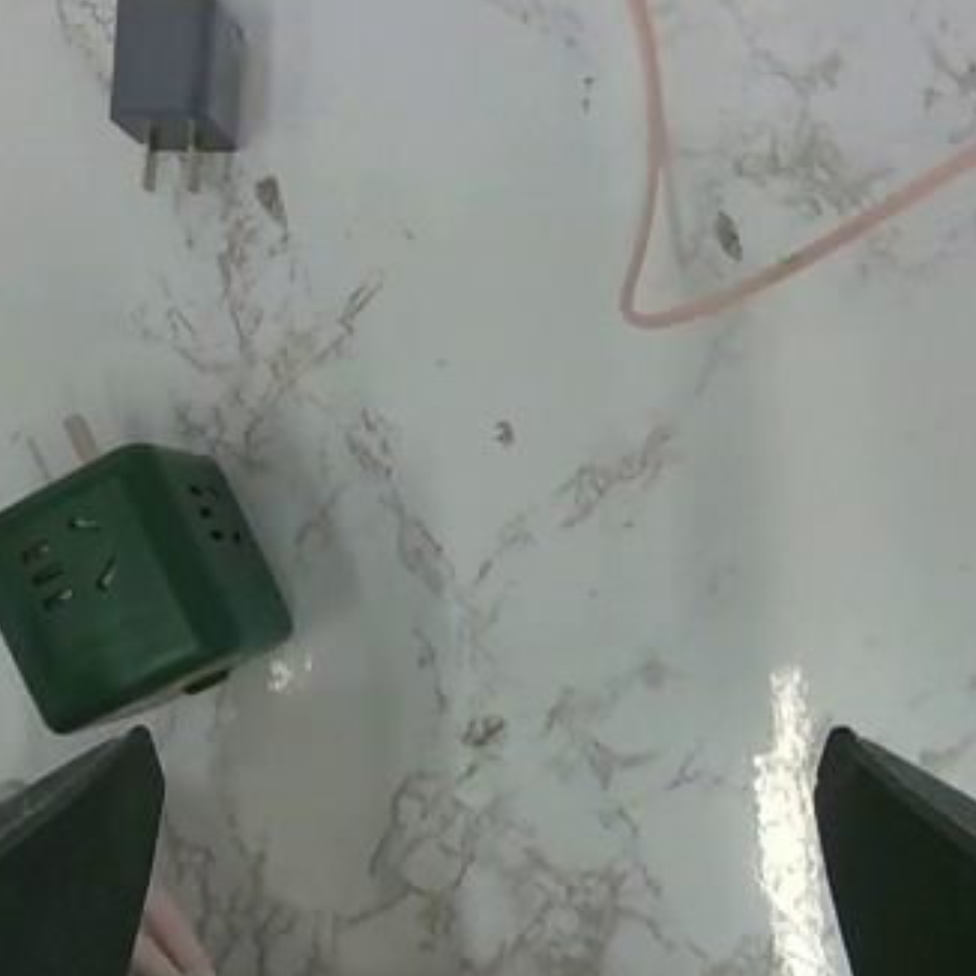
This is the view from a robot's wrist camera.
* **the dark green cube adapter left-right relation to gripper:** left
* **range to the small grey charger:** 30.7 centimetres
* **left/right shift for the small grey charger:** left by 8.1 centimetres
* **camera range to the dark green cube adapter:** 28.3 centimetres
